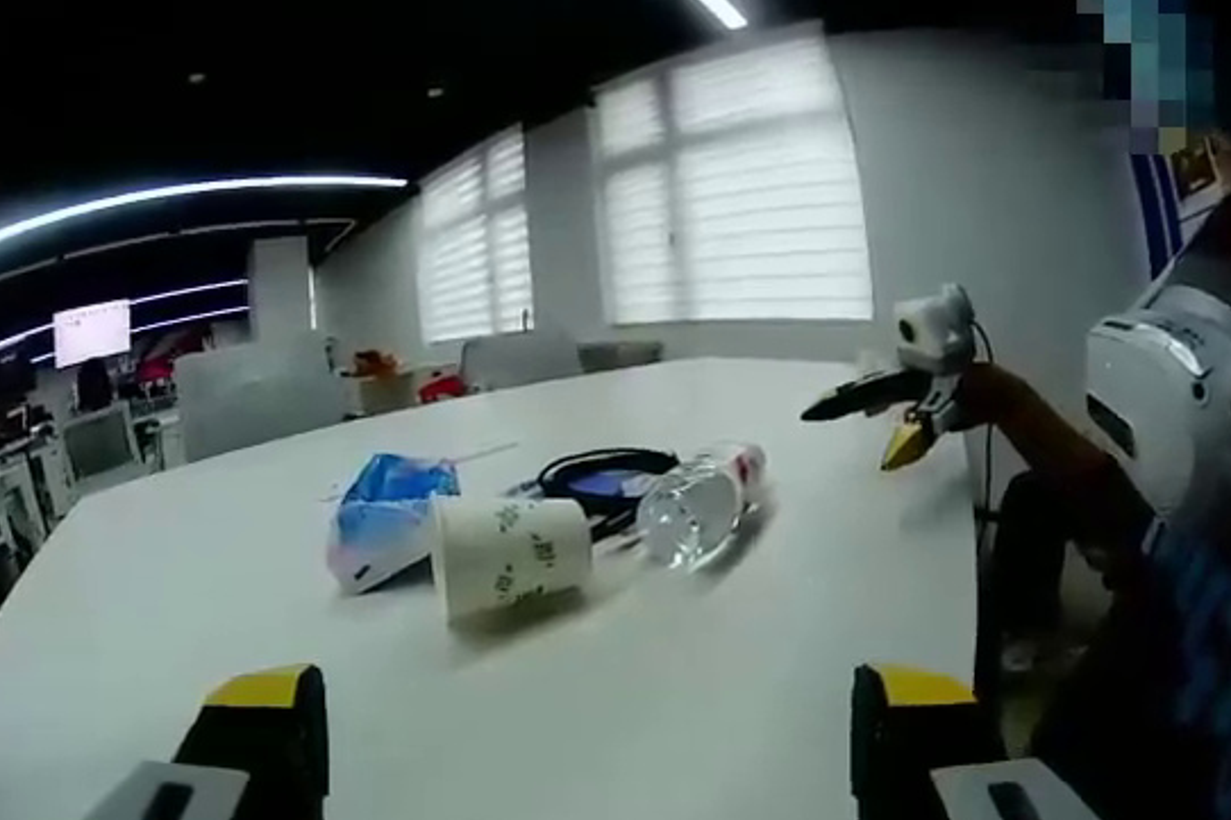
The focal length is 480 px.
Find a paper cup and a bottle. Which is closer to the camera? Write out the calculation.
Paper cup: at (505, 553), depth ≈ 23.9 cm
Bottle: at (691, 509), depth ≈ 29.2 cm
Depths: 23.9 < 29.2
Closer: paper cup
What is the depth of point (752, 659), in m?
0.21
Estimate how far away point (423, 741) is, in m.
0.16
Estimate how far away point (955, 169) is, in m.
1.49
